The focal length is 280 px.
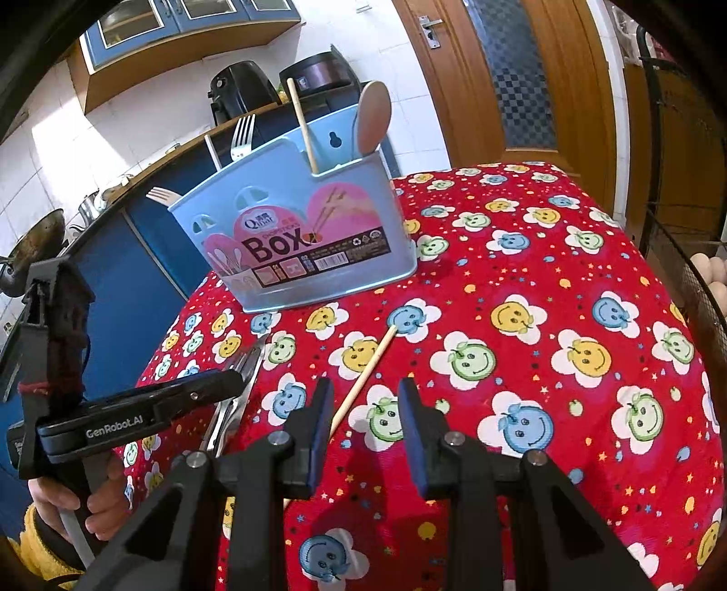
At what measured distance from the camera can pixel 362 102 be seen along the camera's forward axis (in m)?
0.121

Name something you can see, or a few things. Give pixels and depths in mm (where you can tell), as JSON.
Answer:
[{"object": "pale fork", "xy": [161, 196], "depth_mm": 197}, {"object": "wooden spoon", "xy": [375, 114], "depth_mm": 132}, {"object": "wooden door", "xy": [455, 82]}, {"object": "box", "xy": [296, 246], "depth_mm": 212}, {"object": "metal fork", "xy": [242, 137], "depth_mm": 208}, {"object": "wooden chopstick", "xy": [364, 373], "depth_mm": 174}]

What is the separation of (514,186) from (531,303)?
0.682 ft

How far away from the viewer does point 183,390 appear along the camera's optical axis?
0.447 feet

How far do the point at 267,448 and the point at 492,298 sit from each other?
170 mm

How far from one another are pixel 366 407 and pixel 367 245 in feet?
0.396

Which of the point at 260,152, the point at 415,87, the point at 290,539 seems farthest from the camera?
the point at 415,87

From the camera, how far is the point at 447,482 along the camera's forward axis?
0.066 metres

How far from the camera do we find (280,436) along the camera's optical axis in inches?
3.09

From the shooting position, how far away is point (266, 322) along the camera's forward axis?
0.258 meters

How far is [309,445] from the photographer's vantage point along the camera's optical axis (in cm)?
7.9

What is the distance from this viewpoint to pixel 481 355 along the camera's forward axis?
15.6 centimetres

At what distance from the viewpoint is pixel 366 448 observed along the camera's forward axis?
0.141 meters

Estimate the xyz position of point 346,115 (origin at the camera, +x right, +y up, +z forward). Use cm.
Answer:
(-1.4, 16.3, 18.4)

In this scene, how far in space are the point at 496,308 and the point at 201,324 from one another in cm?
33.0

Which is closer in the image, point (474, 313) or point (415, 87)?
point (474, 313)

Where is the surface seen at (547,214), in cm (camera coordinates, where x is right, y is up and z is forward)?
(18.2, 10.1, 22.1)

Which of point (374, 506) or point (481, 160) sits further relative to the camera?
point (481, 160)
